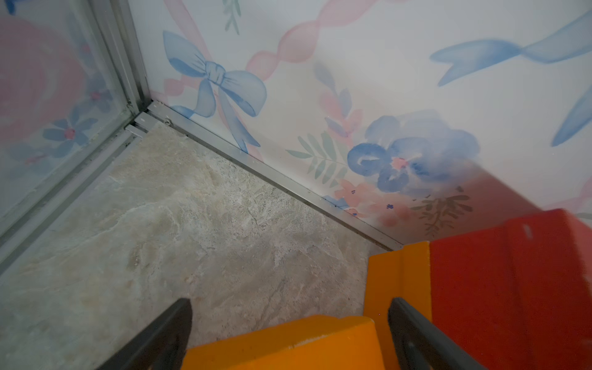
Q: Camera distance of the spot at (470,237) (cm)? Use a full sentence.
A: The spot at (470,237) has a depth from the camera of 23.0 centimeters.
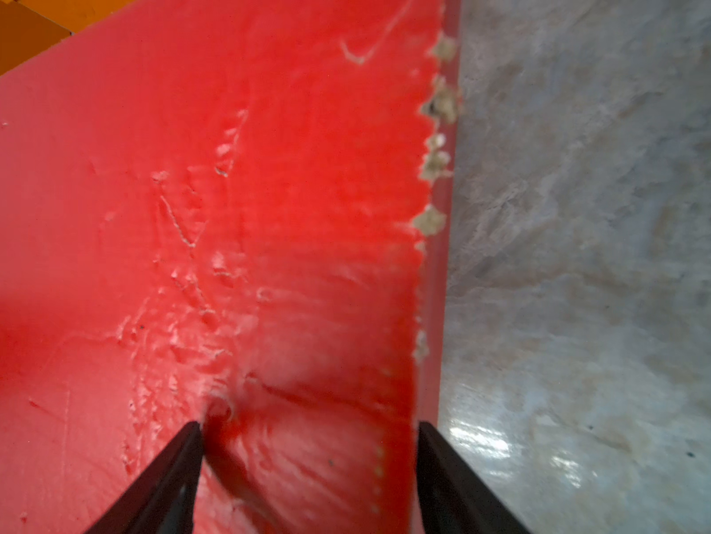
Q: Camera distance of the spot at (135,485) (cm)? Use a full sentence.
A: The spot at (135,485) has a depth from the camera of 6.2 centimeters.
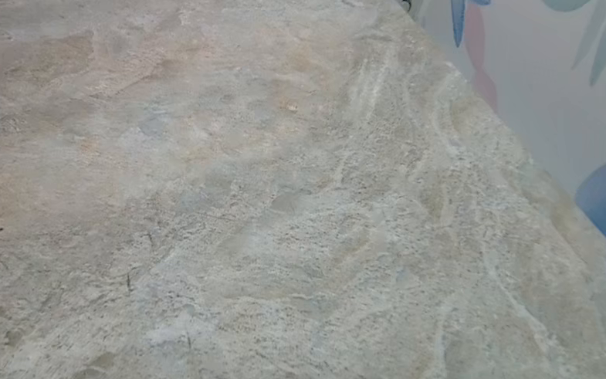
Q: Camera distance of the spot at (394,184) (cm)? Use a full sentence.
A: The spot at (394,184) has a depth from the camera of 27.8 centimeters.
